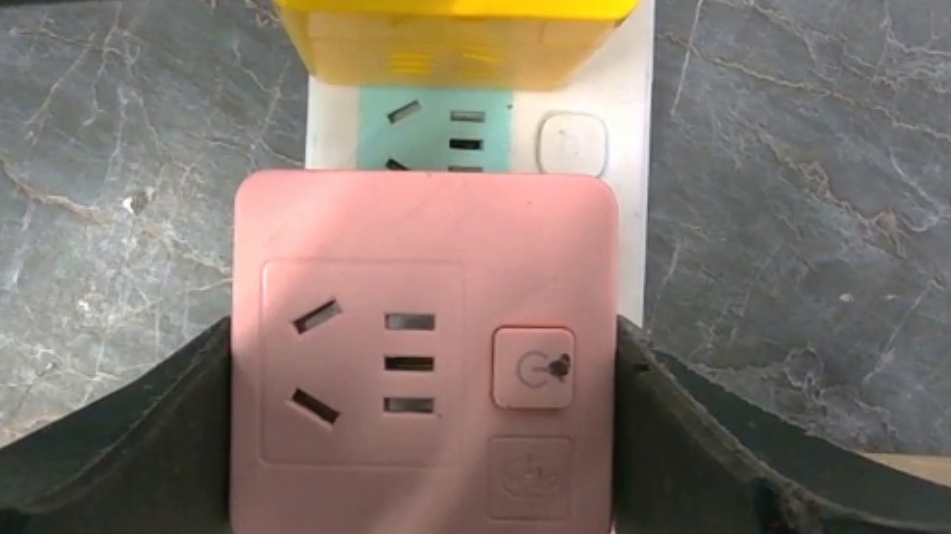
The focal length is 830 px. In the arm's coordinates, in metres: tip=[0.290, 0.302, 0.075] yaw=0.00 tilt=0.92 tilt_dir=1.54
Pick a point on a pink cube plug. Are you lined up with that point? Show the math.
Pink cube plug: pixel (425, 333)
Going straight down, the gripper lands at: (423, 332)
Gap right in the image ≈ 0.000 m
Gap up in the image ≈ 0.001 m
Image right, in the arm's axes = (cos(yaw), sin(yaw)) = (cos(0.00), sin(0.00)) = (1.000, 0.000)
Image up, in the arm's axes = (-sin(yaw), cos(yaw)) = (0.000, 1.000)
Move = gap right × image right + gap up × image up = 0.000 × (1.000, 0.000) + 0.001 × (0.000, 1.000) = (0.000, 0.001) m
Goal = tip + move = (0.290, 0.302) + (0.000, 0.001) = (0.290, 0.303) m
Distance to move = √(0.000² + 0.001²) = 0.001 m
Lined up (within 0.02 m)? 0.001 < 0.02, so yes
